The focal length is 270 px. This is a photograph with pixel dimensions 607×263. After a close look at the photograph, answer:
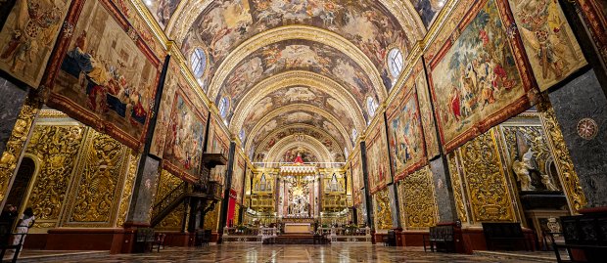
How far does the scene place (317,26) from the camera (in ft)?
52.2

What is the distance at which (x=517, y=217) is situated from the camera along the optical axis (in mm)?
8977

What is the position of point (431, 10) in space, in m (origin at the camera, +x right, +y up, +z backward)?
(4.70, 4.47, -9.93)

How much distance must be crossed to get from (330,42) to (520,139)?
10642 millimetres

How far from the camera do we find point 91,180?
28.7 feet

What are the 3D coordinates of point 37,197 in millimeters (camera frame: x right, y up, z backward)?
(-9536, -2388, -9680)

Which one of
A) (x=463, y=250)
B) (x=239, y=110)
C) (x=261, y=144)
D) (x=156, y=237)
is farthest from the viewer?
(x=261, y=144)

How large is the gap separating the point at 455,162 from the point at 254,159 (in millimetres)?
23673

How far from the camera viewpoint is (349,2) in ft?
43.3

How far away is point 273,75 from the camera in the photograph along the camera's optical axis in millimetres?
20828

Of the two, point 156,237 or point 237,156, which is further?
point 237,156

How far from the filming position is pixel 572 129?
4.68 metres

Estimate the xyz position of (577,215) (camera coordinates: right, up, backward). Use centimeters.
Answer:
(443, -136, -437)

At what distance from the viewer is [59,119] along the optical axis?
36.2 ft

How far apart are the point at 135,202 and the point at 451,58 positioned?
440 inches

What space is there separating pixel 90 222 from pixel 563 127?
39.1 ft

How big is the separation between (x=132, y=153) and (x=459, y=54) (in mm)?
10857

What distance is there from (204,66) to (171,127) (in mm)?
4502

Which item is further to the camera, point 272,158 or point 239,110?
point 272,158

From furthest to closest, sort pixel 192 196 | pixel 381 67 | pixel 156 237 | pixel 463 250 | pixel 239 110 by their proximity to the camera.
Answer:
pixel 239 110 → pixel 381 67 → pixel 192 196 → pixel 156 237 → pixel 463 250

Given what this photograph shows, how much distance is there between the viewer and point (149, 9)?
9.16m

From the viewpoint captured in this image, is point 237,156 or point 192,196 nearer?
point 192,196

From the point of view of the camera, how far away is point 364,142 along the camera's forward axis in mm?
20094
